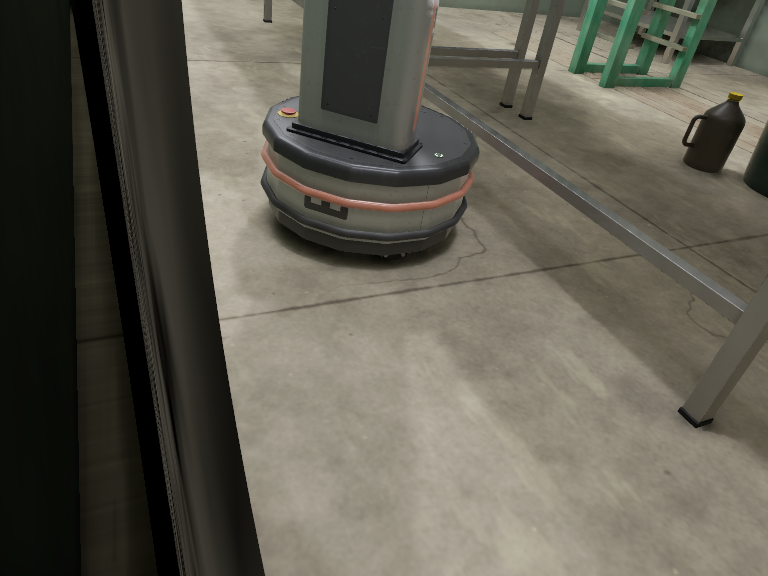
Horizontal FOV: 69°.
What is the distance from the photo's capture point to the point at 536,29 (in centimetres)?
412.0

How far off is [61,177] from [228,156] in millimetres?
571

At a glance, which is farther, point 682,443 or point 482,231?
point 482,231

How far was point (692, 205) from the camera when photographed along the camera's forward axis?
5.881ft

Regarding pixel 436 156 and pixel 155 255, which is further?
pixel 436 156

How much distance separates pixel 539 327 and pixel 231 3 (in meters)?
3.125

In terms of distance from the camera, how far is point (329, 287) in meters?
1.165

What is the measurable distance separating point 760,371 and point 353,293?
83.9 cm

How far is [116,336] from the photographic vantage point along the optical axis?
0.965 m

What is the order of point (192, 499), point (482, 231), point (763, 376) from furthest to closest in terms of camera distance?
point (482, 231)
point (763, 376)
point (192, 499)

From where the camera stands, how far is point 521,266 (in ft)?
4.396

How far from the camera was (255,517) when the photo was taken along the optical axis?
0.731 m

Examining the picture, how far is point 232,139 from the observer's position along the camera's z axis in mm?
1721

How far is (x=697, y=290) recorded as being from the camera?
3.088ft

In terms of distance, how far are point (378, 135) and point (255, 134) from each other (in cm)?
78.2

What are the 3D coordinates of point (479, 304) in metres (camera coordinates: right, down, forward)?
(0.203, 0.035, 1.189)

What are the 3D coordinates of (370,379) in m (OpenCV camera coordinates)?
(-0.023, 0.157, 0.964)

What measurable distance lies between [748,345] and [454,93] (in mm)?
1869

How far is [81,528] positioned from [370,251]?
2.412ft

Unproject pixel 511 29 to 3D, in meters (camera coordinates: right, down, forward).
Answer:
(0.905, -1.834, 3.975)

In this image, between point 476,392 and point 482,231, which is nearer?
point 476,392

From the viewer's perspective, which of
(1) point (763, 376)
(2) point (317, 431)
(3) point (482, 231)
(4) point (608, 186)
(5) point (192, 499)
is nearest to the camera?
(5) point (192, 499)

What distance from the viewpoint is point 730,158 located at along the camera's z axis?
7.361ft
